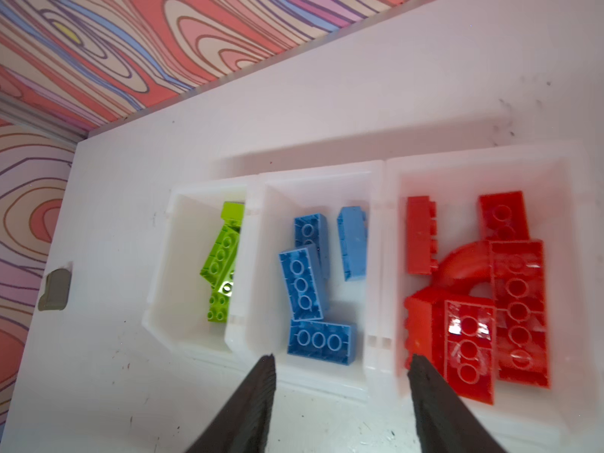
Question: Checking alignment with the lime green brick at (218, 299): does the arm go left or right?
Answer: Pretty sure it's left.

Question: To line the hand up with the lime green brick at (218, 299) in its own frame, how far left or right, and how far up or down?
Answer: It's 14.3 cm to the left and 12.7 cm down.

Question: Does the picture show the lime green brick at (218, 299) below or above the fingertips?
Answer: The lime green brick at (218, 299) appears above the fingertips in the picture.

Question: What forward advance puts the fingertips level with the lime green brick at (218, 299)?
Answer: I'd say 17.8 cm.

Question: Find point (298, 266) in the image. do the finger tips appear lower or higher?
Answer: The finger tips are lower in the image.

